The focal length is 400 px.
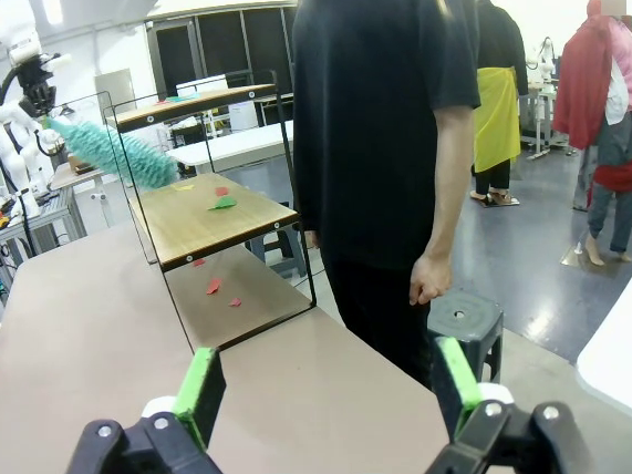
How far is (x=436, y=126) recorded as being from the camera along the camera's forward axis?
630 mm

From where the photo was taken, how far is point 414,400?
423mm

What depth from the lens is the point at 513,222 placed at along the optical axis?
2505 millimetres

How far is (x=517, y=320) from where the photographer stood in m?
1.610

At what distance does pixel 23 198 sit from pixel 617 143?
3.385 m

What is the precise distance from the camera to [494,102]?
2.281 m

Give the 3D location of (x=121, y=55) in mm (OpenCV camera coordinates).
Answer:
(-2946, -2743, 5099)

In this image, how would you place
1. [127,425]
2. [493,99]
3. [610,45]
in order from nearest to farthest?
[127,425]
[610,45]
[493,99]

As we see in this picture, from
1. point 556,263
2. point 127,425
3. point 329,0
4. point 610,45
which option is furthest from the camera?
point 556,263

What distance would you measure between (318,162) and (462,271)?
5.054 ft

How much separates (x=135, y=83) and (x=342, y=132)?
5905mm

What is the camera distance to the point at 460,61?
53.8cm

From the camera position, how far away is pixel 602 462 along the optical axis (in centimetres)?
88.6

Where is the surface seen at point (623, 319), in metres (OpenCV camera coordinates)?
(0.449, 0.120, 0.448)

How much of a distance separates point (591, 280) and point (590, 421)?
947 mm

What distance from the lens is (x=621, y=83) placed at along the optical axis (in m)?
1.437

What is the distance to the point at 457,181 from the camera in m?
0.619

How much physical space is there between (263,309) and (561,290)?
1.713 meters

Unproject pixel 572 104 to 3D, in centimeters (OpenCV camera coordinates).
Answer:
(134.2, -68.9, 169.6)

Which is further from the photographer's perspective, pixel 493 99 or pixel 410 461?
pixel 493 99

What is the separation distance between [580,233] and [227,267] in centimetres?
236.0

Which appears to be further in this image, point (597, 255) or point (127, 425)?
point (597, 255)

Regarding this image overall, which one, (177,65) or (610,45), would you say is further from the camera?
(177,65)
